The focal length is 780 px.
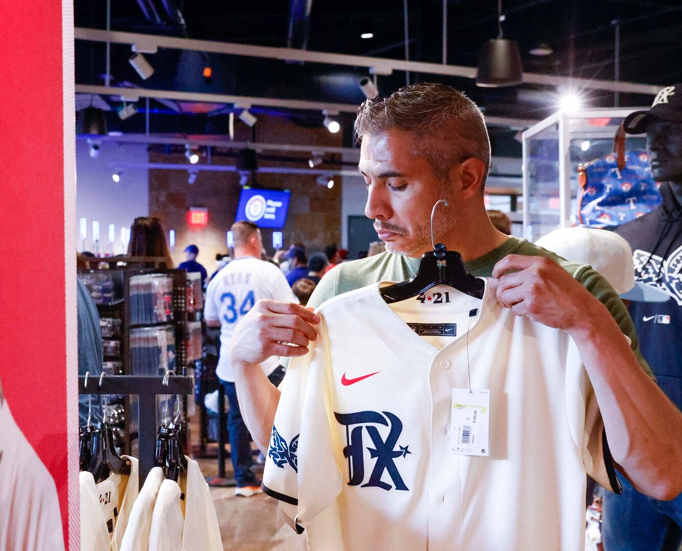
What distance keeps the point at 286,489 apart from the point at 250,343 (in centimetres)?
30

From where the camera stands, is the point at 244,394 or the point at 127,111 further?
the point at 127,111

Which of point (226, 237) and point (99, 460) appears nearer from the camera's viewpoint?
point (99, 460)

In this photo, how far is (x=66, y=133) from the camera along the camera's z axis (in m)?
1.19

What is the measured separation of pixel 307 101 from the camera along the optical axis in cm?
1183

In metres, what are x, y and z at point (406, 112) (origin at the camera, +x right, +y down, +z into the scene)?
(0.13, -0.33, 1.59)

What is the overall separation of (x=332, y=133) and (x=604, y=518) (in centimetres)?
1280

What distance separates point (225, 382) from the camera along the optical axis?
19.0ft

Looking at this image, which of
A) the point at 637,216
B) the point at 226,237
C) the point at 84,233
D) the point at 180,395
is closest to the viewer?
the point at 180,395

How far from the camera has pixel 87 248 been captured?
575 inches

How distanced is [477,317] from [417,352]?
140 millimetres

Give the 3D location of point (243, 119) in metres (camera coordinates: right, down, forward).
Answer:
(-1.48, -2.35, 11.75)

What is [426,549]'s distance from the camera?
1532 mm

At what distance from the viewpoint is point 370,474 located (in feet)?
5.19

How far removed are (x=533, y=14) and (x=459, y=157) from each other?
10813 mm

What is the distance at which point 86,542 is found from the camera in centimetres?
143

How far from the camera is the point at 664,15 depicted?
11601 mm

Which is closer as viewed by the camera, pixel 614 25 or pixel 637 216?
pixel 637 216

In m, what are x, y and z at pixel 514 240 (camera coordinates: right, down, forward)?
(0.37, -0.07, 1.73)

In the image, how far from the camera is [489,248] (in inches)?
66.6

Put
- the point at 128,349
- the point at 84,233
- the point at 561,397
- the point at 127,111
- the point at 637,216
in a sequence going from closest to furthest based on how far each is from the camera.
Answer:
1. the point at 561,397
2. the point at 637,216
3. the point at 128,349
4. the point at 127,111
5. the point at 84,233

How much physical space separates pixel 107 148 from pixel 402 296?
51.6 ft

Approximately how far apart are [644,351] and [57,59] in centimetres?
210
